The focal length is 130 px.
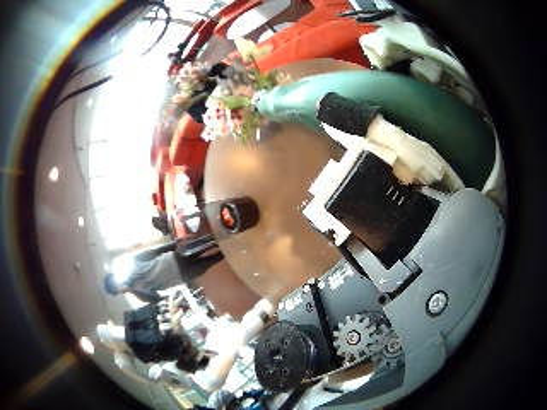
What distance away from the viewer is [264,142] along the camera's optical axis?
1.244 feet

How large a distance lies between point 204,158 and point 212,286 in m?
3.171

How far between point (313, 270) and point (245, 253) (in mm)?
293

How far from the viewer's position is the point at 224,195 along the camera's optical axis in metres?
0.535

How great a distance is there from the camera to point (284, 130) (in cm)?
33.3

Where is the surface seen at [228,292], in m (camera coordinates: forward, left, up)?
(2.414, 0.900, -2.006)

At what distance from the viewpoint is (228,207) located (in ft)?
1.241

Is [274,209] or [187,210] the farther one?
[274,209]

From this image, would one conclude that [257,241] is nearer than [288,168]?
No

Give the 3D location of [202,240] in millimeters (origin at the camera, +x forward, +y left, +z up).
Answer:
(293, 165, -94)

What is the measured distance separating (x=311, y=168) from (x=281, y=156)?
9.6 cm

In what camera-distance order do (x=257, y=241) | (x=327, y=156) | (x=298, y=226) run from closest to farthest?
(x=327, y=156), (x=298, y=226), (x=257, y=241)

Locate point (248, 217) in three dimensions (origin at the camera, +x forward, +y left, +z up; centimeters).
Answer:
(39.5, 6.3, -4.8)

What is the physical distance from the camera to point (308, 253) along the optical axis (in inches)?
13.80

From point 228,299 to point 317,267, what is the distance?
10.595 ft

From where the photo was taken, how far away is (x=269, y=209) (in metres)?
0.409

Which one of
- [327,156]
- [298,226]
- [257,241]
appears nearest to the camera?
[327,156]

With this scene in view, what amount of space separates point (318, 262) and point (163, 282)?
1346 mm

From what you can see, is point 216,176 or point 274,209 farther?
point 216,176

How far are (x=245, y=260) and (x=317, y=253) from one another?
327mm

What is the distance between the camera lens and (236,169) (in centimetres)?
46.9

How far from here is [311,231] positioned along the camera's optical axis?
335 mm

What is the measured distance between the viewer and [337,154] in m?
0.266
